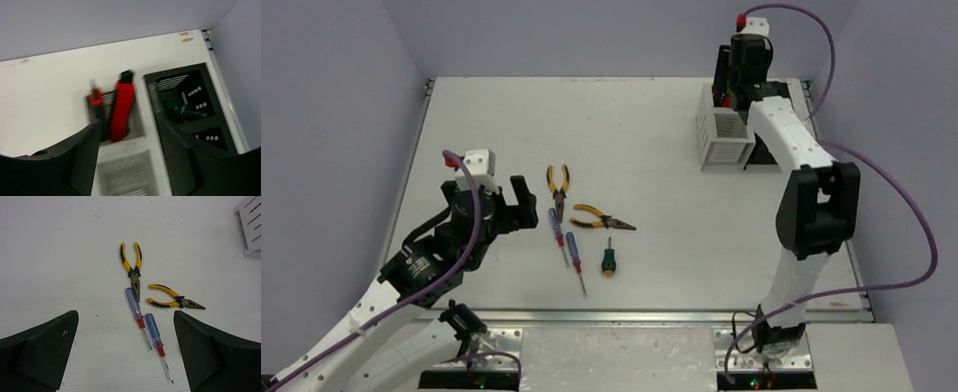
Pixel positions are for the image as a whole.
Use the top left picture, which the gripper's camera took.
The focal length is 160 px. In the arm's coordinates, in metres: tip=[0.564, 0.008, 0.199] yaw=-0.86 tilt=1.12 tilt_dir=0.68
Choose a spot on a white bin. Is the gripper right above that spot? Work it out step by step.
White bin: pixel (148, 134)
Where the gripper would land: (125, 134)
Error right in the picture ≈ 0.031 m
Error up in the picture ≈ -0.005 m
Picture right, in the arm's axes = (cos(yaw), sin(yaw)) = (cos(-0.86), sin(-0.86)) = (0.652, -0.758)
Picture up, in the arm's axes = (-sin(yaw), cos(yaw)) = (0.758, 0.652)
Move = error right × picture right + error up × picture up = 0.031 × (0.652, -0.758) + (-0.005) × (0.758, 0.652) = (0.016, -0.027) m
New position = tip + move = (0.564, 0.008) + (0.016, -0.027) = (0.580, -0.019) m
Length of the move = √(0.016² + (-0.027)²) = 0.031 m
Lined up (within 0.02 m)? 0.031 ≥ 0.02, so no
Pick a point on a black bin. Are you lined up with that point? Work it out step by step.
Black bin: pixel (212, 86)
Where the gripper would land: (125, 134)
Error right in the picture ≈ 0.134 m
Error up in the picture ≈ 0.070 m
Picture right, in the arm's axes = (cos(yaw), sin(yaw)) = (cos(-0.86), sin(-0.86)) = (0.652, -0.758)
Picture up, in the arm's axes = (-sin(yaw), cos(yaw)) = (0.758, 0.652)
Move = error right × picture right + error up × picture up = 0.134 × (0.652, -0.758) + 0.070 × (0.758, 0.652) = (0.140, -0.056) m
New position = tip + move = (0.564, 0.008) + (0.140, -0.056) = (0.704, -0.048) m
Length of the move = √(0.140² + (-0.056)²) = 0.151 m
Lined up (within 0.02 m)? 0.151 ≥ 0.02, so no
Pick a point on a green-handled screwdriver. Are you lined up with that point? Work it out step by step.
Green-handled screwdriver: pixel (179, 109)
Where the gripper would land: (125, 134)
Error right in the picture ≈ 0.100 m
Error up in the picture ≈ 0.044 m
Picture right, in the arm's axes = (cos(yaw), sin(yaw)) = (cos(-0.86), sin(-0.86)) = (0.652, -0.758)
Picture up, in the arm's axes = (-sin(yaw), cos(yaw)) = (0.758, 0.652)
Move = error right × picture right + error up × picture up = 0.100 × (0.652, -0.758) + 0.044 × (0.758, 0.652) = (0.099, -0.047) m
New position = tip + move = (0.564, 0.008) + (0.099, -0.047) = (0.663, -0.039) m
Length of the move = √(0.099² + (-0.047)²) = 0.110 m
Lined up (within 0.02 m)? 0.110 ≥ 0.02, so no
